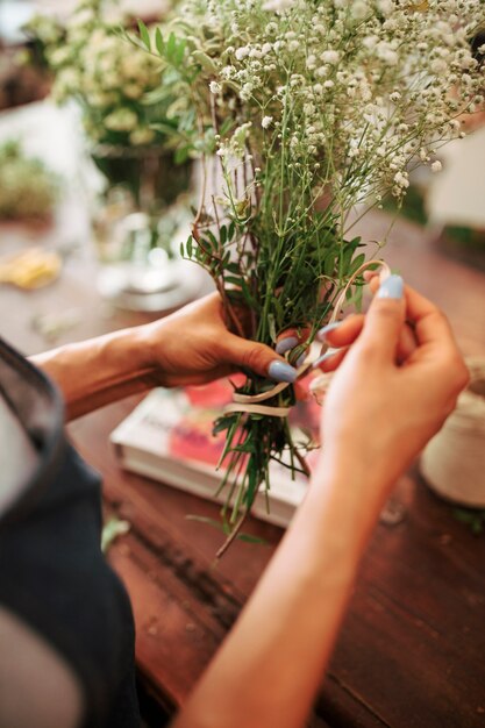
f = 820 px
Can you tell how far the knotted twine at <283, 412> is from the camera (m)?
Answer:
0.659
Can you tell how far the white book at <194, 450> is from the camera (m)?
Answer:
0.839
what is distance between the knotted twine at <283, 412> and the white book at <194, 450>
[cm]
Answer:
20.3
